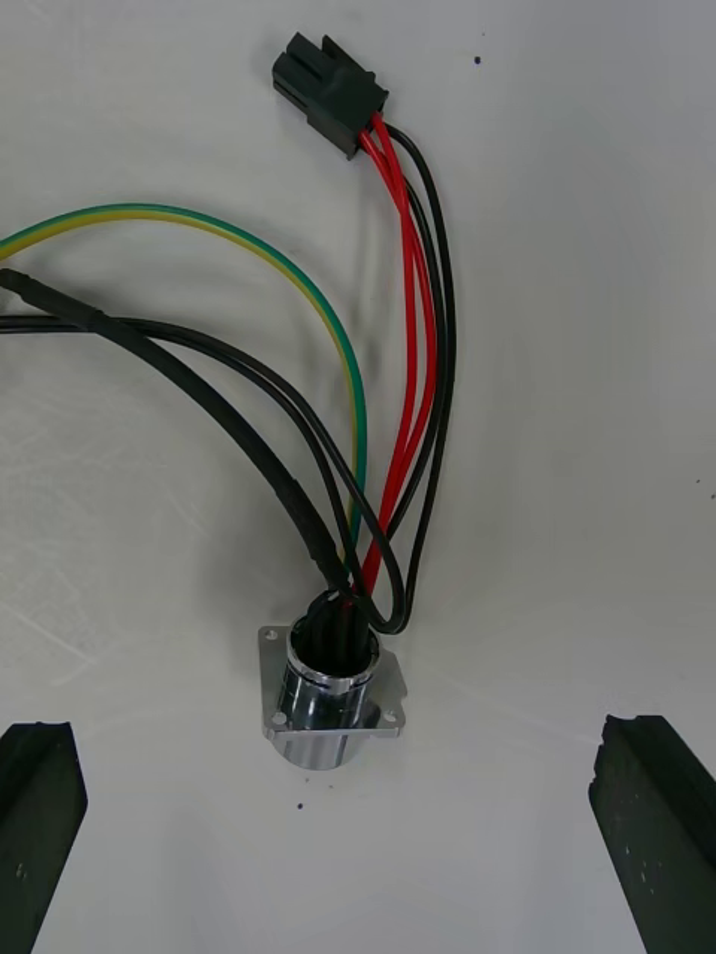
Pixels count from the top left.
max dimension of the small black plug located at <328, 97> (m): 0.024
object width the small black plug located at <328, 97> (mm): 15
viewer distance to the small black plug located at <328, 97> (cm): 12.9
